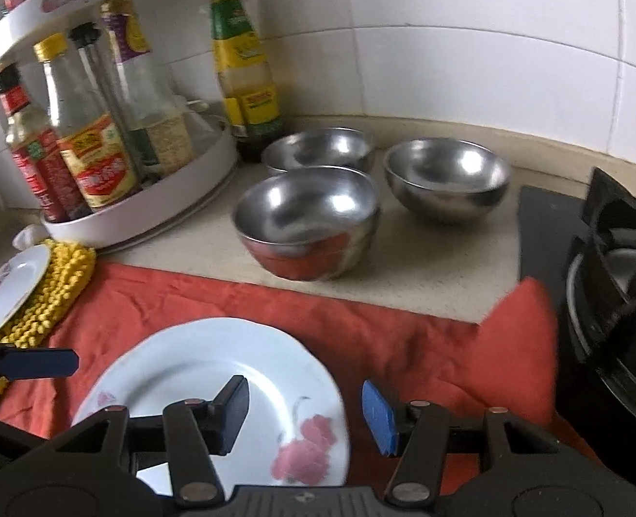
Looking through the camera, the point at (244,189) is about 43.0 cm away.
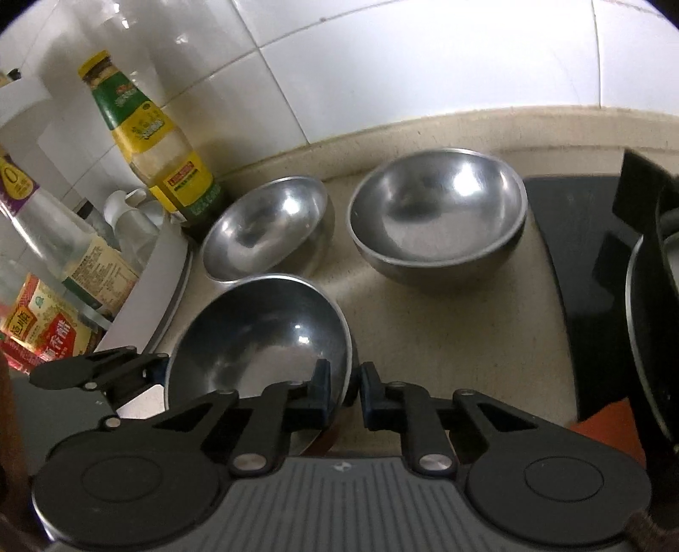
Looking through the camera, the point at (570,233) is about 18.2 cm away.
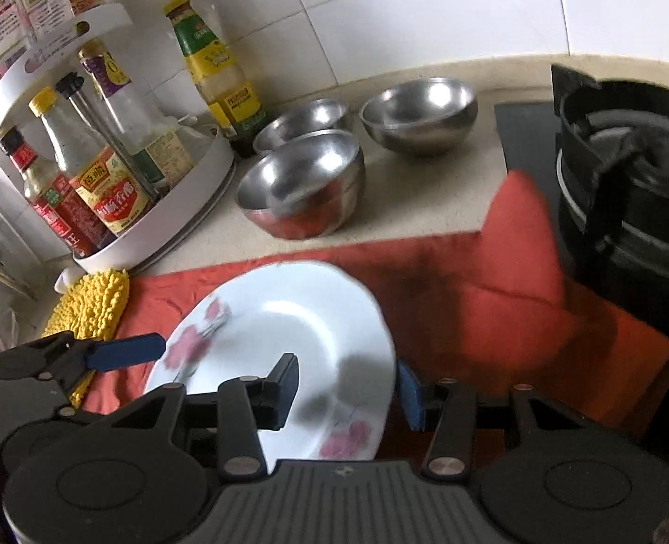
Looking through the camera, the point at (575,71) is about 20.7 cm away.
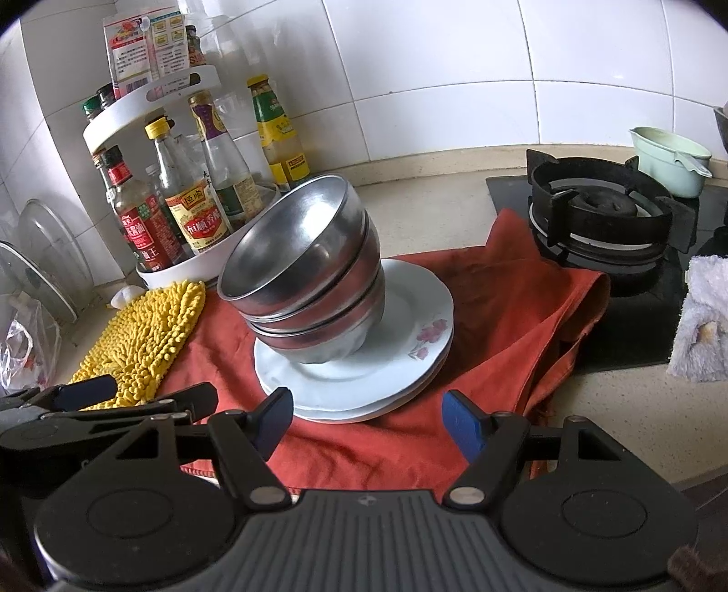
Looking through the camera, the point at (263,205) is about 49.5 cm away.
